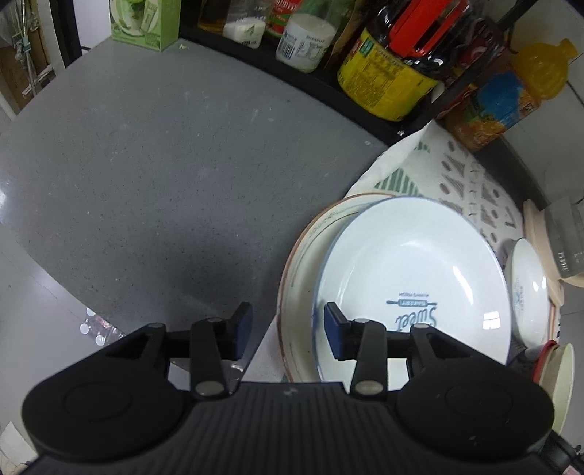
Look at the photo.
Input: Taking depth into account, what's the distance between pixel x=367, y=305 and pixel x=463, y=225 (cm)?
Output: approx. 11.6 centimetres
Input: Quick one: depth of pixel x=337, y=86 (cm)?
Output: approx. 27.4 centimetres
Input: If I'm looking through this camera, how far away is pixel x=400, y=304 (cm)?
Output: approx. 20.1 centimetres
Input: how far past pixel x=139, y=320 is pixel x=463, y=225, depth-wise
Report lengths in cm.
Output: approx. 4.1 centimetres
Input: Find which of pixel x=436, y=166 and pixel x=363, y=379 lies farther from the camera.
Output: pixel x=436, y=166
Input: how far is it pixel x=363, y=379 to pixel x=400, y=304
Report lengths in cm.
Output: approx. 15.3 centimetres
